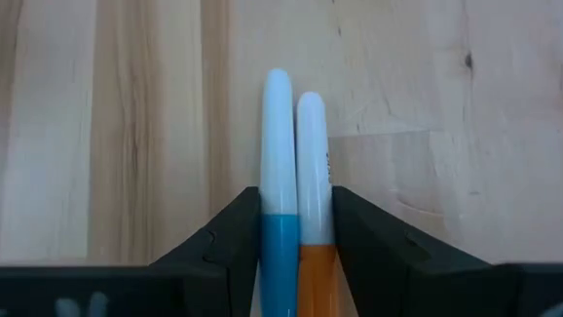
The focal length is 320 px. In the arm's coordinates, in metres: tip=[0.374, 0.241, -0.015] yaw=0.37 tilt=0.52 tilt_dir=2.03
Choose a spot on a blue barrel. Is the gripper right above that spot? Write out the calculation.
Blue barrel: pixel (281, 239)
Where the gripper would land: (295, 197)
Gap right in the picture ≈ -0.006 m
Gap up in the picture ≈ -0.012 m
Picture right, in the arm's axes = (cos(yaw), sin(yaw)) = (cos(0.37), sin(0.37)) = (0.932, 0.362)
Picture up, in the arm's axes = (-sin(yaw), cos(yaw)) = (-0.362, 0.932)
Move = gap right × picture right + gap up × picture up = -0.006 × (0.932, 0.362) + (-0.012) × (-0.362, 0.932) = (-0.001, -0.013) m
Goal = tip + move = (0.374, 0.241) + (-0.001, -0.013) = (0.373, 0.228) m
Distance to move = √((-0.001)² + (-0.013)²) = 0.013 m
Lined up (within 0.02 m)? 0.013 < 0.02, so yes
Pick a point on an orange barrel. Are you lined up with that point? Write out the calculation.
Orange barrel: pixel (315, 259)
Where the gripper would land: (295, 197)
Gap right in the picture ≈ 0.005 m
Gap up in the picture ≈ -0.018 m
Picture right, in the arm's axes = (cos(yaw), sin(yaw)) = (cos(0.37), sin(0.37)) = (0.932, 0.362)
Picture up, in the arm's axes = (-sin(yaw), cos(yaw)) = (-0.362, 0.932)
Move = gap right × picture right + gap up × picture up = 0.005 × (0.932, 0.362) + (-0.018) × (-0.362, 0.932) = (0.011, -0.015) m
Goal = tip + move = (0.374, 0.241) + (0.011, -0.015) = (0.385, 0.226) m
Distance to move = √(0.011² + (-0.015)²) = 0.019 m
Lined up (within 0.02 m)? 0.019 < 0.02, so yes
